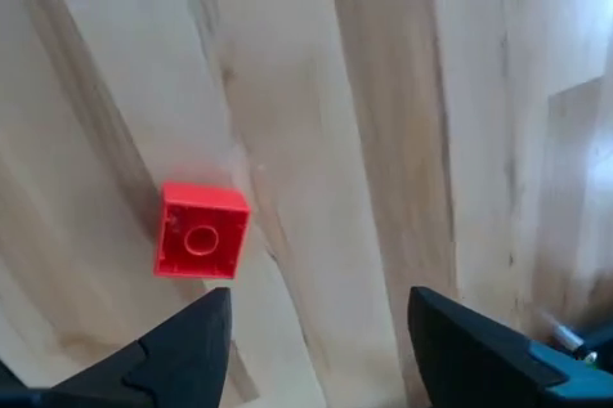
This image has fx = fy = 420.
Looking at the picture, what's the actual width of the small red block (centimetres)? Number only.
3.0
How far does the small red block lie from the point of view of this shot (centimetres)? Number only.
15.4
